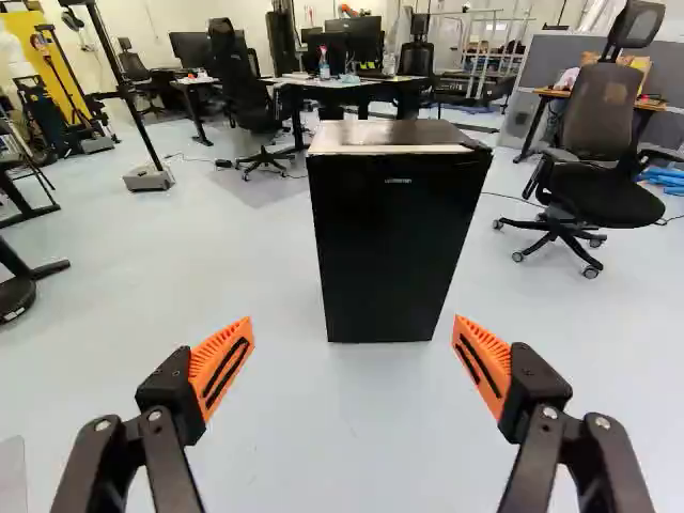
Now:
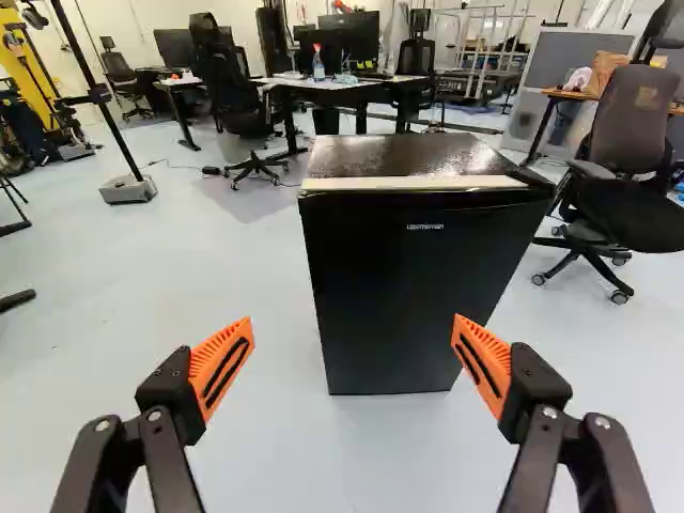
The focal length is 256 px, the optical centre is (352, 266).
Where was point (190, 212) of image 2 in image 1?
[206, 199]
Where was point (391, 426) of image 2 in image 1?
[379, 365]
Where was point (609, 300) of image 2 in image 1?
[582, 275]
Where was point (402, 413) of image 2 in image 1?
[389, 355]
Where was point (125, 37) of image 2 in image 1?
[141, 39]
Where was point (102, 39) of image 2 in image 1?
[119, 40]
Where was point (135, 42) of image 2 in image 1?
[150, 43]
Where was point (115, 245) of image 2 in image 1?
[140, 225]
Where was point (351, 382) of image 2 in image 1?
[348, 331]
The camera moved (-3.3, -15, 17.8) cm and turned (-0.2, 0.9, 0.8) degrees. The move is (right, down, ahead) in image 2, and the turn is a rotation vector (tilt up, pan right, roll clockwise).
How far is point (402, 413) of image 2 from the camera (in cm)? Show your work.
In image 1: (389, 355)
Lens distortion: small
Corrected for the turn = (389, 355) rotated by (0.2, -0.9, -0.8) degrees = (386, 353)
Shift in y = 353 - 413 = -60 px
Pixels from centre = 353 - 266 = 87 px
Depth = (focal length * move down - pixels from centre * move ahead) / shift = (256 * (-15) - 87 * 17.8) / (-60) = (-3840 - 1548.6) / (-60) = -5388.6 / (-60) = 89.8 cm
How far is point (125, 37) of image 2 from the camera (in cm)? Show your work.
In image 1: (141, 39)
Lens distortion: too large to triangulate
Depth ≈ 420.5 cm
